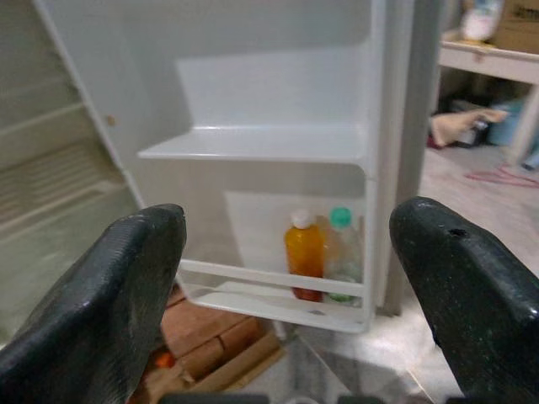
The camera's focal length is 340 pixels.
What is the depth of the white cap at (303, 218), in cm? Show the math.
True span ≈ 3.2 cm
Endpoints: (291, 218), (312, 218)
Apparent span = 312 - 291 = 21 px
Distance = focal length × true span / apparent span = 340 × 3.2 / 21 = 51.8 cm
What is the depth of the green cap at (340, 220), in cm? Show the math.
True span ≈ 3.0 cm
Endpoints: (340, 207), (340, 228)
Apparent span = 228 - 207 = 21 px
Distance = focal length × true span / apparent span = 340 × 3.0 / 21 = 48.6 cm
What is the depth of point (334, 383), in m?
0.802
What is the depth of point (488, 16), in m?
1.352
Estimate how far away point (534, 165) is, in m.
1.278
